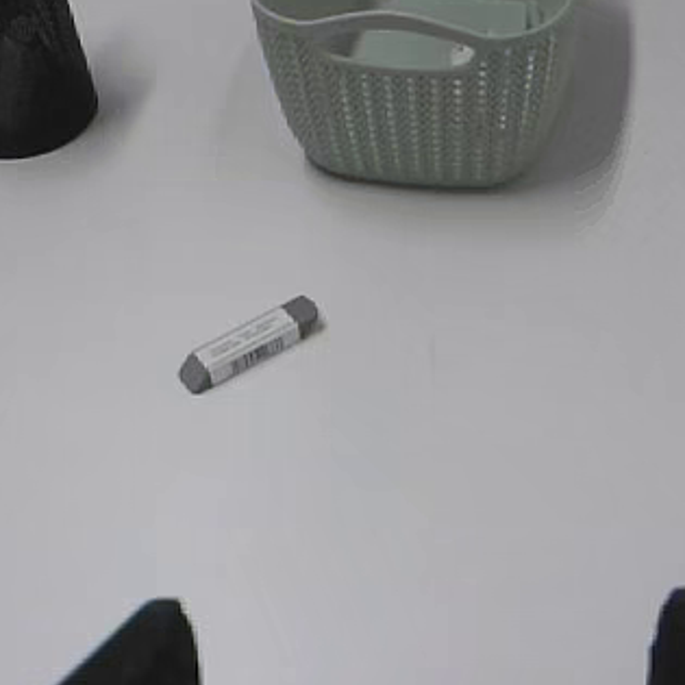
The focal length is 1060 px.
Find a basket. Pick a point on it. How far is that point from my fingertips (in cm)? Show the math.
Where the fingertips would meet: pixel (429, 677), depth ≈ 12.1 cm
Basket: pixel (418, 79), depth ≈ 46.4 cm
Ahead = object depth - fingertip depth = 46.4 - 12.1 = 34.3 cm
Right of the fingertips ≈ -0.8 cm
Down from the fingertips ≈ -18.8 cm
Distance = sqrt(ahead^2 + right^2 + down^2) = sqrt(34.3^2 + (-0.8)^2 + (-18.8)^2) = 39.1 cm
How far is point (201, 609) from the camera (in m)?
0.377
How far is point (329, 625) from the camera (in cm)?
37.2
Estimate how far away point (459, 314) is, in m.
0.467
